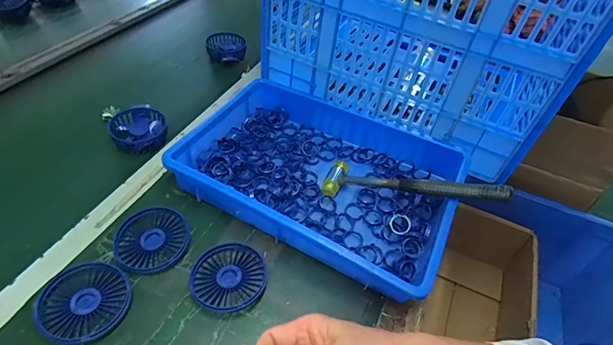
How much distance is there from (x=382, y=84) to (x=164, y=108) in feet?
2.474

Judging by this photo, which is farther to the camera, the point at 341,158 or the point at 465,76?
the point at 341,158

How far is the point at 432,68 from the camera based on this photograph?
0.525 m

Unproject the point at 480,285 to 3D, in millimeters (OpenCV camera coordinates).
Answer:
(410, 268, 889)

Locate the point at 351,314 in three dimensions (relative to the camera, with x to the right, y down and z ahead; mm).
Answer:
(52, 163, 433)

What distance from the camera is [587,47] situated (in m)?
0.444

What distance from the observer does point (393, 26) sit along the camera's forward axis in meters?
0.508

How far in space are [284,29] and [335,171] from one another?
0.245m

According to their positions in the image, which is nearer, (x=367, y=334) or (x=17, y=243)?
(x=367, y=334)

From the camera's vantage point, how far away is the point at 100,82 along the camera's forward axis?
37.39 inches

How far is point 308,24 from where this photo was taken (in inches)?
22.58

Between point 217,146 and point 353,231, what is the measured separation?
0.240m

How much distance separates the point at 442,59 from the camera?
19.96 inches

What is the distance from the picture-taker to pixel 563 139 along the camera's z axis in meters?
0.784

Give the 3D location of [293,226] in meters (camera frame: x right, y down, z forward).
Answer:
(-0.015, 0.063, 0.435)

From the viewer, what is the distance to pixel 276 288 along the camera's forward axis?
1.464 feet

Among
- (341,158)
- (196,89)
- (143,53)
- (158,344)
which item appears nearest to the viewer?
(158,344)

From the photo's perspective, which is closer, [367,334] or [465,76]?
[367,334]

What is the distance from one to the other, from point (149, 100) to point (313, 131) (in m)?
0.649

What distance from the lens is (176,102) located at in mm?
1112

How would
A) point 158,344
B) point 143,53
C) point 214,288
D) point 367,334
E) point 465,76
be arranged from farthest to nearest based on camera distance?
point 143,53
point 465,76
point 214,288
point 158,344
point 367,334

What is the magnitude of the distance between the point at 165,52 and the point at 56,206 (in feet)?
1.625

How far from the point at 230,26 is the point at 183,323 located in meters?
0.926
